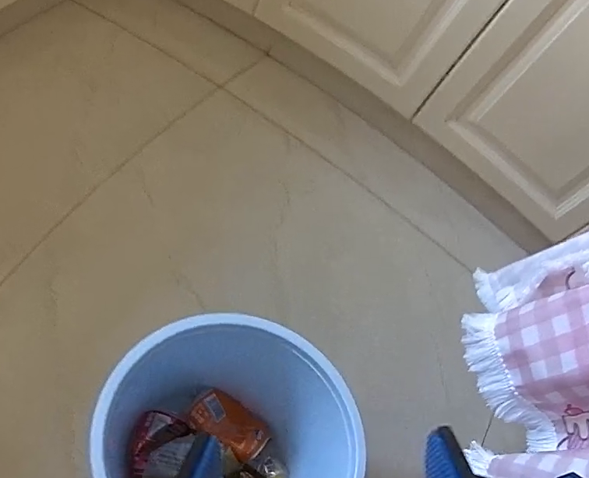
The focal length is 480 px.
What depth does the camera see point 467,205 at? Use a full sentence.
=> The estimated depth of point 467,205 from the camera is 1.002 metres.
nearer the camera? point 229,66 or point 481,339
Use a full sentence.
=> From the camera's viewpoint, the closer of point 229,66 and point 481,339 is point 481,339.
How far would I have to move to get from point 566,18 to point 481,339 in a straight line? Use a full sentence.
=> From point 566,18 to point 481,339 it is 0.611 metres.
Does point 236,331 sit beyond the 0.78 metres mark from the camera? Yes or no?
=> No
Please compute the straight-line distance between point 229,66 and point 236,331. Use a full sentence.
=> In the real scene, point 229,66 and point 236,331 are separated by 0.713 metres, point to point.
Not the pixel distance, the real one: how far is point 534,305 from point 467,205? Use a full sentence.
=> In the real scene, point 534,305 and point 467,205 are separated by 0.750 metres, point to point.
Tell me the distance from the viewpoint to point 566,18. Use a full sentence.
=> Looking through the camera, point 566,18 is about 0.625 metres away.
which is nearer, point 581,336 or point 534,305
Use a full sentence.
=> Of point 581,336 and point 534,305, the one in front from the camera's view is point 581,336.
